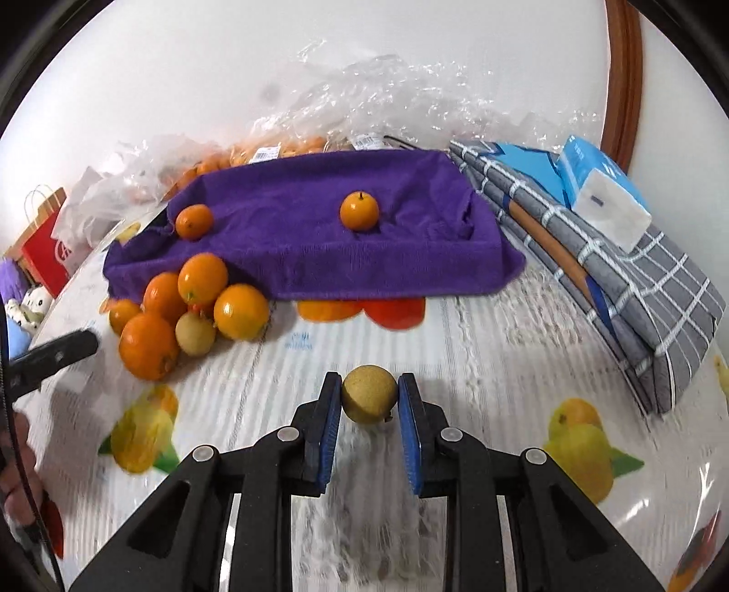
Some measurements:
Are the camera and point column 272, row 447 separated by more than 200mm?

no

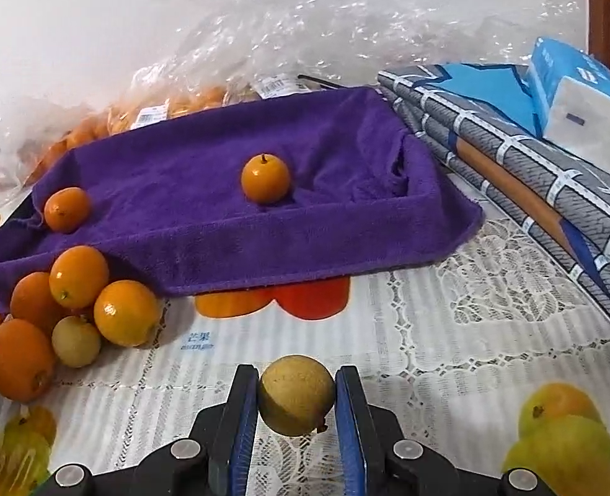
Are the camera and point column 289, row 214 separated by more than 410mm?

no

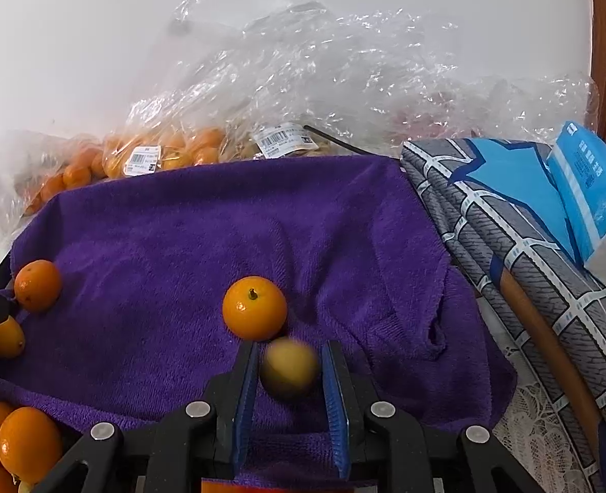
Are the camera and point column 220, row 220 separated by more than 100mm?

yes

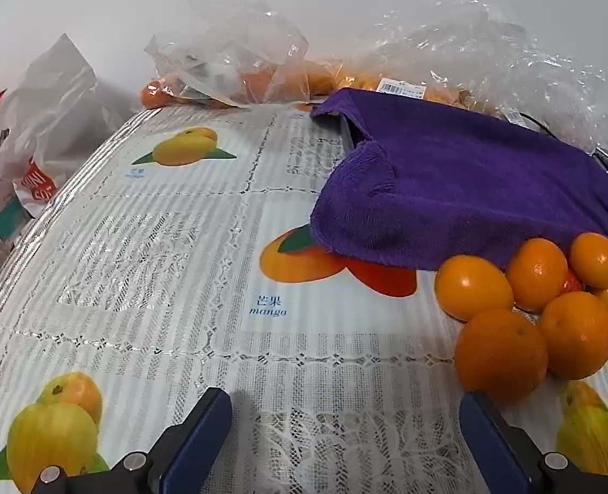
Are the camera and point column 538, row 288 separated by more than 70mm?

yes

